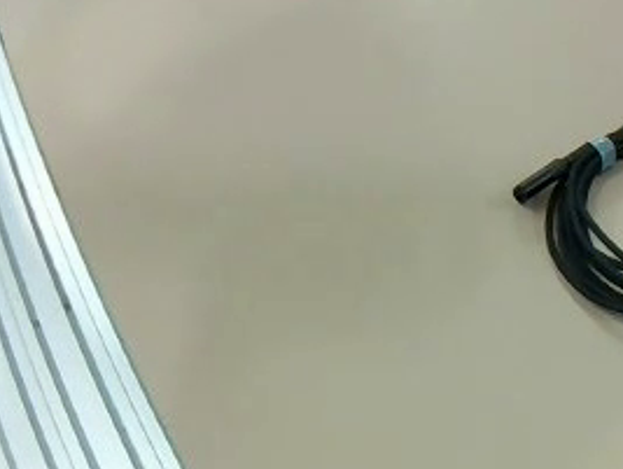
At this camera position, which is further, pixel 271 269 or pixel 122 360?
pixel 122 360

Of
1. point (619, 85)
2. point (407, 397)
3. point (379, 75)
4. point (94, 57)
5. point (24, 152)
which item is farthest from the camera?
point (24, 152)

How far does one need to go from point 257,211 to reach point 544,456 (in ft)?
0.722

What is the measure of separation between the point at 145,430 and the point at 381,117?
0.275 metres

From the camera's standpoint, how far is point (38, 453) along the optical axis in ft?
1.968

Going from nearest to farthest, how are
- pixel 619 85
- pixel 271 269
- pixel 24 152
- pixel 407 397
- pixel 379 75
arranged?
1. pixel 407 397
2. pixel 271 269
3. pixel 619 85
4. pixel 379 75
5. pixel 24 152

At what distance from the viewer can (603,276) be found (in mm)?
427

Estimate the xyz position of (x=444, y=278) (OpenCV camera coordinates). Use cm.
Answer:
(7.2, 2.4, 45.5)

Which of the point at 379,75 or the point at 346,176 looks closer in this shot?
the point at 346,176

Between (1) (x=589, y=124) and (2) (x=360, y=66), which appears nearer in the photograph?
(1) (x=589, y=124)

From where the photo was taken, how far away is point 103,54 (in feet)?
2.004

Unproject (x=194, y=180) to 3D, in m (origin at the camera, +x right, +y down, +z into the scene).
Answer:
(-0.073, -0.034, 0.523)

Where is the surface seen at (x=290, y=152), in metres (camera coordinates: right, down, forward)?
(-0.014, -0.051, 0.524)

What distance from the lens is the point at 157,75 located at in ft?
1.922

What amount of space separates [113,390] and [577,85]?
1.294 ft

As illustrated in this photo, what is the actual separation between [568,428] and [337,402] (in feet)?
0.386

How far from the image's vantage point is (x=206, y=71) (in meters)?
0.579

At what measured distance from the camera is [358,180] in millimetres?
503

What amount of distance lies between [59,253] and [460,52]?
0.369 m

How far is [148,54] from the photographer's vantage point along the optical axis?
60.0 cm

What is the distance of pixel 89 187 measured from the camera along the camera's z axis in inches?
21.13

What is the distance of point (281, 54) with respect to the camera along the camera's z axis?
1.892ft

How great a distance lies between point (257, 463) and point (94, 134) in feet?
0.871
